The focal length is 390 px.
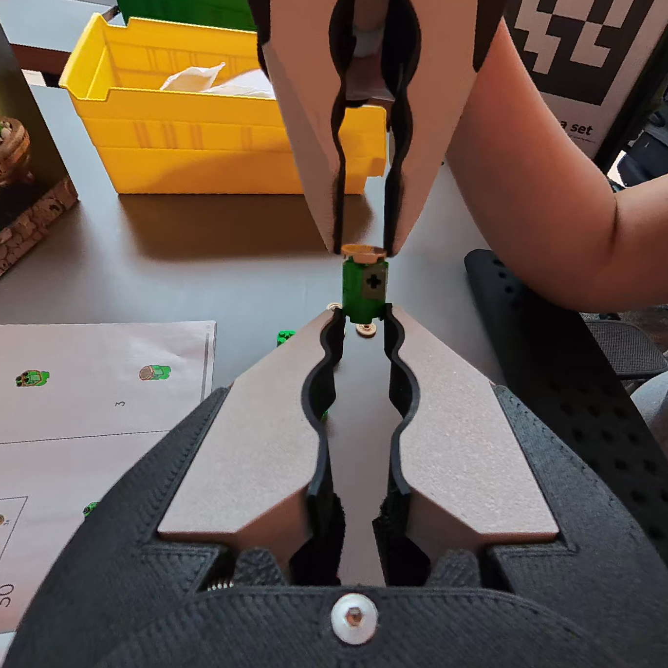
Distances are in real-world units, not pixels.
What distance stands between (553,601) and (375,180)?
0.517m

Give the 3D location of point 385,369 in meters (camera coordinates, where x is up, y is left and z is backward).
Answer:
(-0.029, -0.044, -0.310)

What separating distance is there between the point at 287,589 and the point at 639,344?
620mm

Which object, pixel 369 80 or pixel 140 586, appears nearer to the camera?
pixel 140 586

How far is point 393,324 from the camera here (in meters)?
0.120

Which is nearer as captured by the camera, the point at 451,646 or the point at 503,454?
the point at 451,646

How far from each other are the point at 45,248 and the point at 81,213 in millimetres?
56

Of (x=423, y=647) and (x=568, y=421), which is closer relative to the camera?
(x=423, y=647)

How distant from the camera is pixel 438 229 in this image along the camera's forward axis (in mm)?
451

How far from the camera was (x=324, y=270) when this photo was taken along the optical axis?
384 millimetres

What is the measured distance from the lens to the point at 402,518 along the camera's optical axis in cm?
7.5

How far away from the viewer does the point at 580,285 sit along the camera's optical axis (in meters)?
0.314

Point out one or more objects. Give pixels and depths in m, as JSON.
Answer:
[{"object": "green cylinder", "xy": [364, 288], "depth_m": 0.132}, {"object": "tan cap", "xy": [364, 251], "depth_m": 0.129}]

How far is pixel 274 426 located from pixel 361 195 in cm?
44.3

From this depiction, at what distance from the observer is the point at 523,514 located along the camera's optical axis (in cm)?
6.3

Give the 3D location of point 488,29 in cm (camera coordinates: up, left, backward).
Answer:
(9.8, -5.1, -12.6)

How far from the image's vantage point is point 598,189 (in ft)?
0.937

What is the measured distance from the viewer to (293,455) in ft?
0.255
